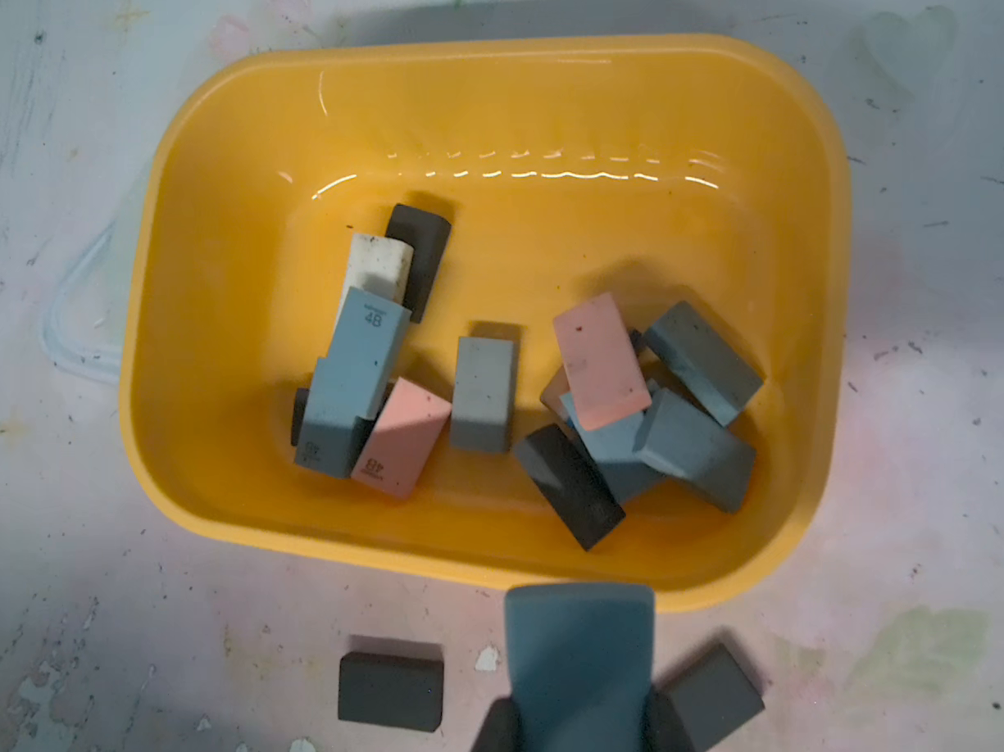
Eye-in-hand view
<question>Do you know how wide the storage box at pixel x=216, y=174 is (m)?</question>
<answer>I'd put it at 0.165 meters.</answer>
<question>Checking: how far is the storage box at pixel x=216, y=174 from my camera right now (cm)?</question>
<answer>It's roughly 22.3 centimeters from the lens.</answer>
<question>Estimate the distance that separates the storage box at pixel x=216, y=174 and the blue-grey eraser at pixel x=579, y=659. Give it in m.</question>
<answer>It's about 0.233 meters.</answer>
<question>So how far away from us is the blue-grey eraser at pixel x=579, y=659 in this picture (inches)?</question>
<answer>It's 3.3 inches away.</answer>
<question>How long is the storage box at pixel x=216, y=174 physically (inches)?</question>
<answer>Around 9.7 inches long.</answer>
